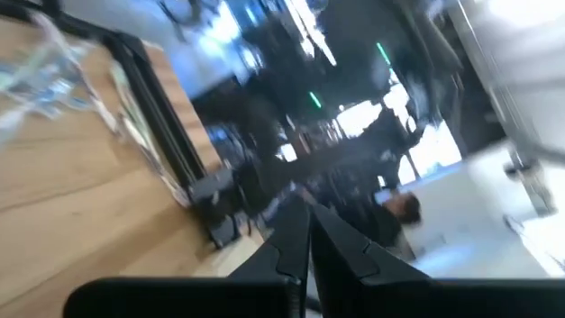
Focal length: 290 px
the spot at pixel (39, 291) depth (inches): 10.9
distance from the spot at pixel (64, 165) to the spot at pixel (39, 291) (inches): 5.7
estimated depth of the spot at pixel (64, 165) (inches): 14.0
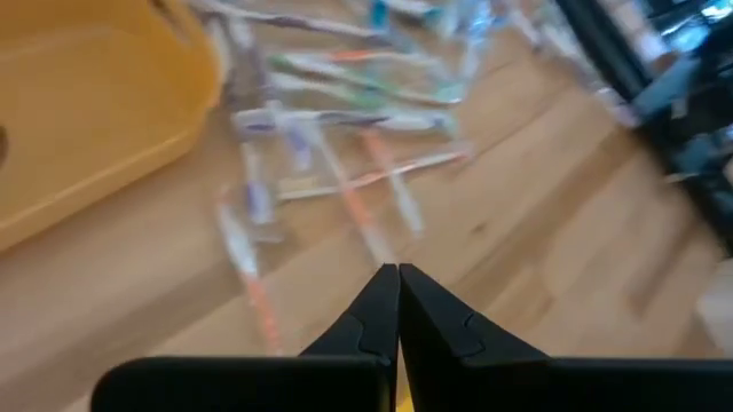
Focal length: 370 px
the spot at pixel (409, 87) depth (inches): 13.9
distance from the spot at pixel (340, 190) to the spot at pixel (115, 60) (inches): 7.4
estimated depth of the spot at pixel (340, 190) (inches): 11.7
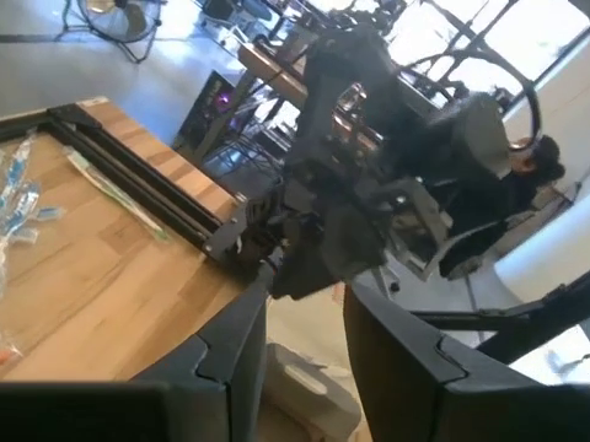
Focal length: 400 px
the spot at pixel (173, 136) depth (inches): 97.0
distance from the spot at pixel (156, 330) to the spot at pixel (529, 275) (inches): 171.5
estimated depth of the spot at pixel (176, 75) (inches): 125.1
